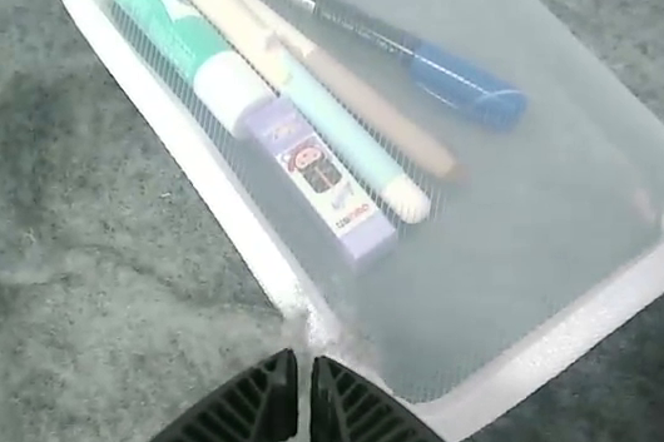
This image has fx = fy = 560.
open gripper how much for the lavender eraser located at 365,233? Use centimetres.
I'd estimate 1.7 centimetres.
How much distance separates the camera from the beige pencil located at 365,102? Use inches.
Approximately 8.0 inches.
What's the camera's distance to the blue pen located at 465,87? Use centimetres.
Roughly 20.5 centimetres.
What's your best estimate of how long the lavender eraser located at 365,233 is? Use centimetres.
6.4 centimetres or so.
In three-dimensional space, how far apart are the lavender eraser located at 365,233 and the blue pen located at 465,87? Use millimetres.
Approximately 71 millimetres.
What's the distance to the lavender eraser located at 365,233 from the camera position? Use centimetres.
18.0 centimetres, roughly.
